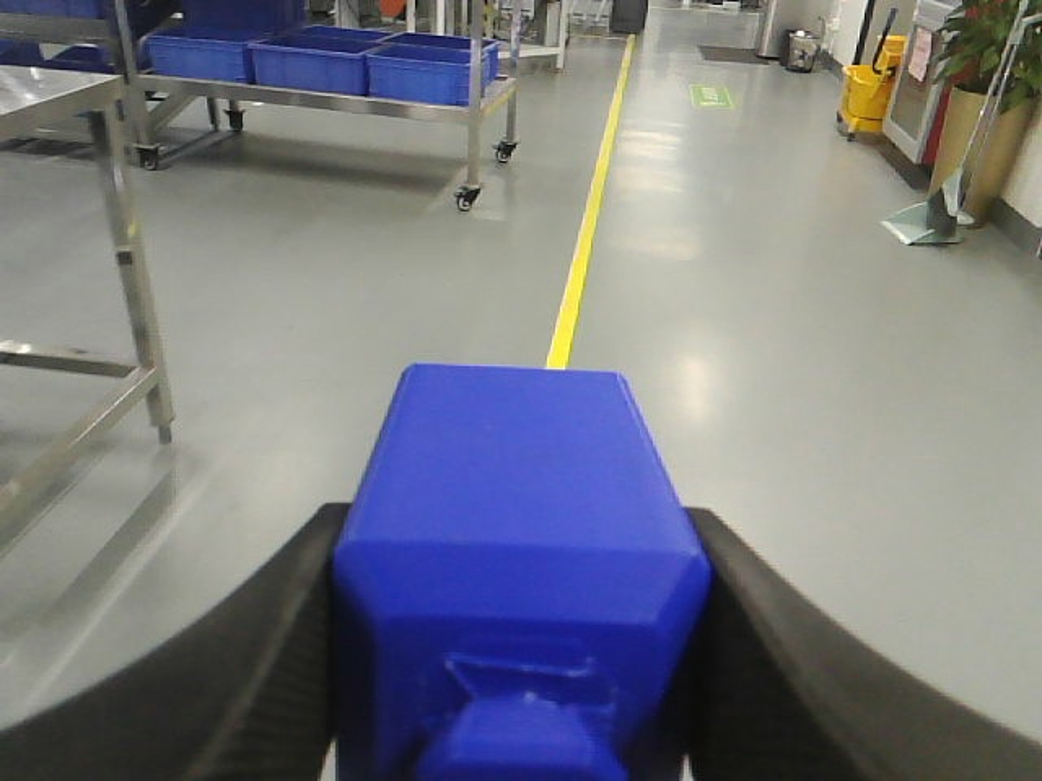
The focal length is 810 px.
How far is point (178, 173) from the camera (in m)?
3.410
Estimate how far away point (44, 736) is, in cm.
6.3
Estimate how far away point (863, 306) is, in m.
2.640
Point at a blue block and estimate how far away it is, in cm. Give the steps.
Position in the image: (523, 565)
Endpoints: (334, 573), (709, 573)
Size in pixels = 709 − 334 = 375 px
Real size ≈ 4.5 cm
Depth = focal length × real size ÷ size in pixels = 810 × 4.5 ÷ 375 = 9.7 cm
